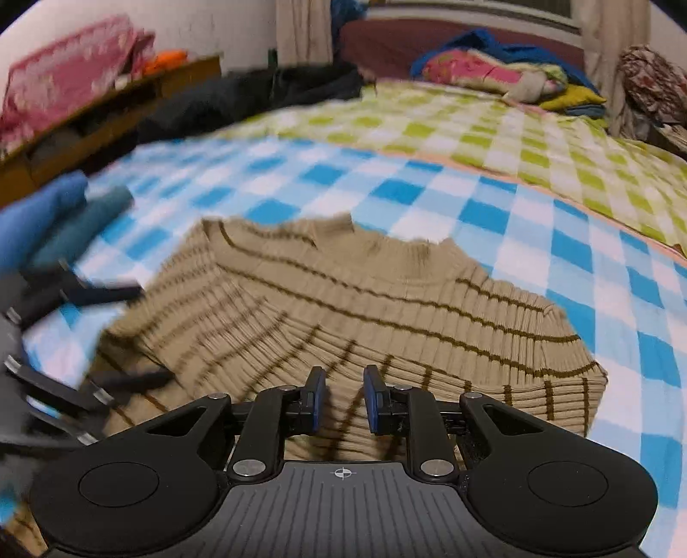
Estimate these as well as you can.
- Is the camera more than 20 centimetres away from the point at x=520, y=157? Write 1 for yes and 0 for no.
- 1
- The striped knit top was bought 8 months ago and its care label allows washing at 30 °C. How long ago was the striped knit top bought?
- It was bought 8 months ago.
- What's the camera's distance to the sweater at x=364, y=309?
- ~23.9 centimetres
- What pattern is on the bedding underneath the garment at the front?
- It has a blue and white checked pattern.
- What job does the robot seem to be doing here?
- Folding clothes on a bed.
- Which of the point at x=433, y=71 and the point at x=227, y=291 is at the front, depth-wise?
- the point at x=227, y=291
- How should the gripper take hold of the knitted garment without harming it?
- Pinch a fold gently, without stretching it.
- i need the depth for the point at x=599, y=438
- ~15.2 centimetres
